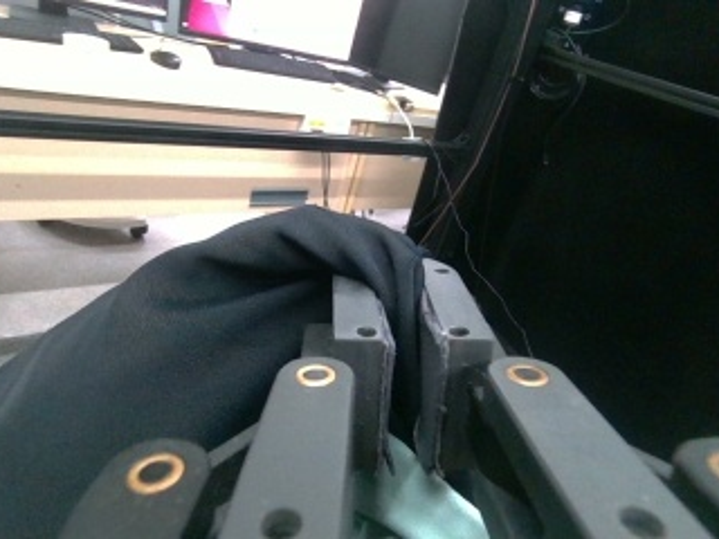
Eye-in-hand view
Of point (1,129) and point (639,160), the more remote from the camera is point (639,160).
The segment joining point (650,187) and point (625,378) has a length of 0.5 meters.
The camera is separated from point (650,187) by 1.3 meters.
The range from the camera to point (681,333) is 1.3 meters.
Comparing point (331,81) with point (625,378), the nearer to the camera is point (625,378).
